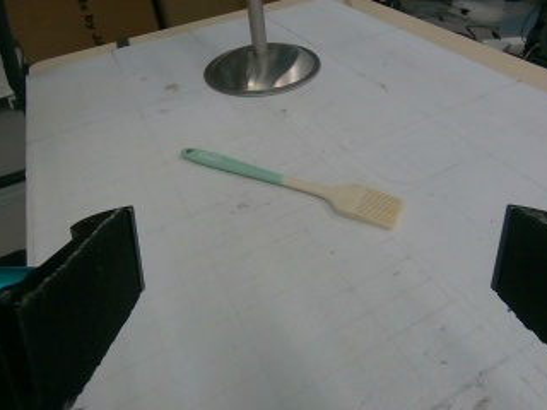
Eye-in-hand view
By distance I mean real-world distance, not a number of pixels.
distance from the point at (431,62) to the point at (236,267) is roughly three hundred sixty-two millimetres
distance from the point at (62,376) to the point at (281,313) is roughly one hundred seventy-eight millimetres
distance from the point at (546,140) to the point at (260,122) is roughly two hundred sixty-three millimetres
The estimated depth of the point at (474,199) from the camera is two hundred eighty-two millimetres.
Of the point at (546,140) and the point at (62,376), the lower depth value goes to the point at (62,376).
